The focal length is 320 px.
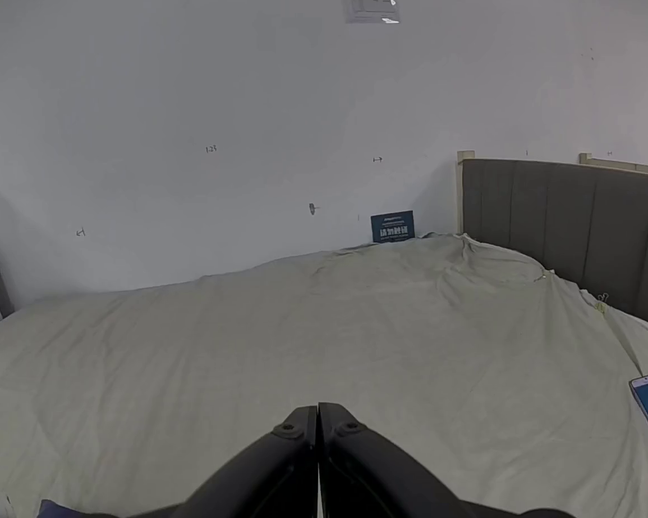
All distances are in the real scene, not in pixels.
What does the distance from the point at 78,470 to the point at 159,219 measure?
0.96 meters

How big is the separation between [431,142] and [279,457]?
1.29 m

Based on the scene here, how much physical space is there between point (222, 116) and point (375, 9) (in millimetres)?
730

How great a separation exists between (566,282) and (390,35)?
106.3 cm

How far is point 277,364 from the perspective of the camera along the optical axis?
0.56 m

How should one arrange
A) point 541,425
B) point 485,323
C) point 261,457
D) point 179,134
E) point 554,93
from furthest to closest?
point 554,93
point 179,134
point 485,323
point 541,425
point 261,457

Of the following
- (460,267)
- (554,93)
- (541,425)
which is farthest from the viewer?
(554,93)

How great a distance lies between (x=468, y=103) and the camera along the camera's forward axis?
3.742 feet

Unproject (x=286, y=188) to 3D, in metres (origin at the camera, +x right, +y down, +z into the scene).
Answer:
(-0.138, -0.262, 1.155)

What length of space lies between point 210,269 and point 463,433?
106.6 cm

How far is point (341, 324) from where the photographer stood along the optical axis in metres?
0.66

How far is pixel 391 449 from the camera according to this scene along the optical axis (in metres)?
0.07

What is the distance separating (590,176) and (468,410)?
56.1cm

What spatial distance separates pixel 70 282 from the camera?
1.12 metres

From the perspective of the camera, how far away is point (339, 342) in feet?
1.97

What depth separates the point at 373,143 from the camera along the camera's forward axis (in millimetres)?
1149

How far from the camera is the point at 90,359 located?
610mm

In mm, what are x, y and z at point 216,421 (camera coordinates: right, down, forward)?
(-166, 249, 430)

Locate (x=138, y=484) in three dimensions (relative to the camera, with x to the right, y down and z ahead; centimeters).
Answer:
(-25.1, 30.2, 31.0)

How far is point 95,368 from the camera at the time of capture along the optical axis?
0.57 metres

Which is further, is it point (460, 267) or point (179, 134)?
point (179, 134)

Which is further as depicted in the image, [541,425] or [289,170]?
[289,170]
